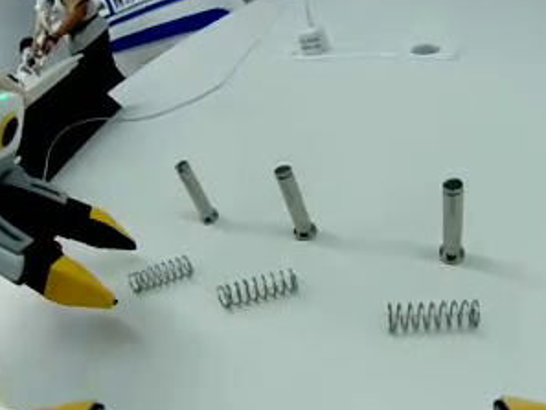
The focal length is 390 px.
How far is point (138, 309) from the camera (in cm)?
27.0
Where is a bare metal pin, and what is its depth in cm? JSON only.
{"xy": [188, 175], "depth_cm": 29.0}
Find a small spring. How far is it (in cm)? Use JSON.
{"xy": [252, 289], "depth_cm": 25.7}
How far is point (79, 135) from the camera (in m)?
0.58
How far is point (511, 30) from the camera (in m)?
0.48
